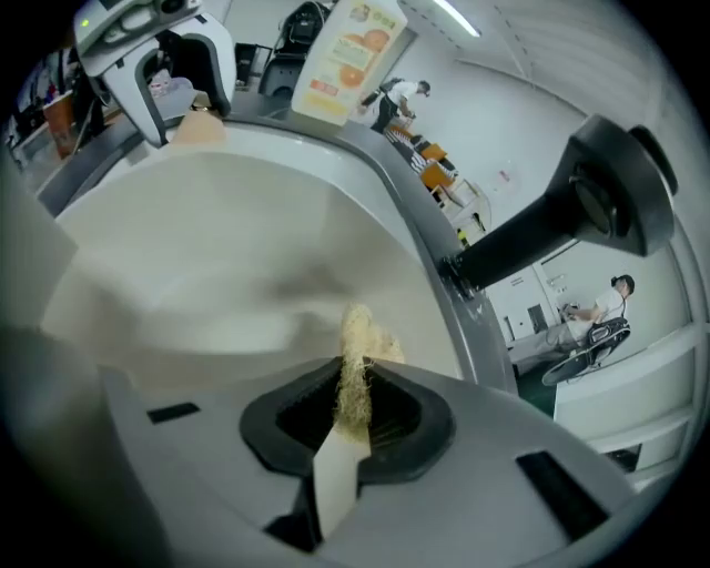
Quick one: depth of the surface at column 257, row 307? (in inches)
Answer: 5.8 in.
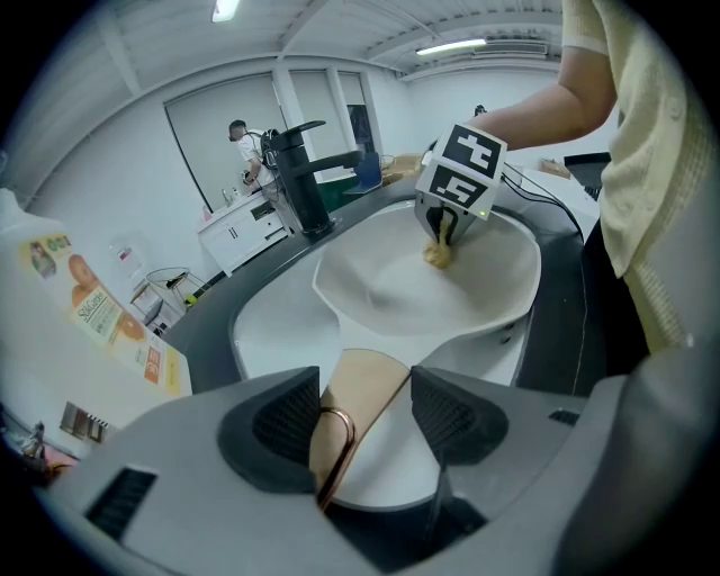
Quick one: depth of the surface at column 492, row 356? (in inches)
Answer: 4.5 in.
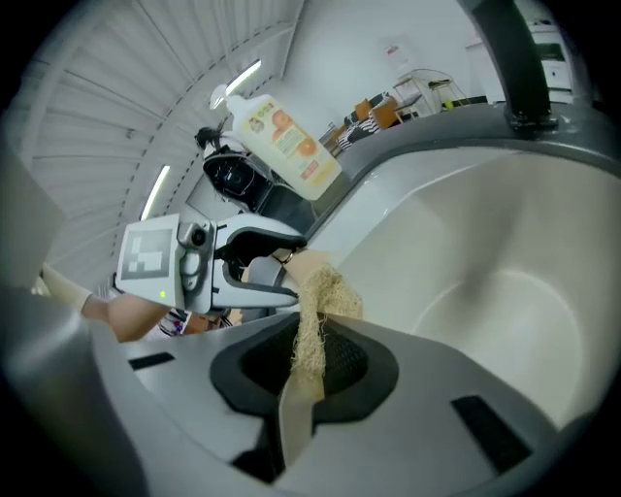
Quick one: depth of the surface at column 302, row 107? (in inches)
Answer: 112.7 in.
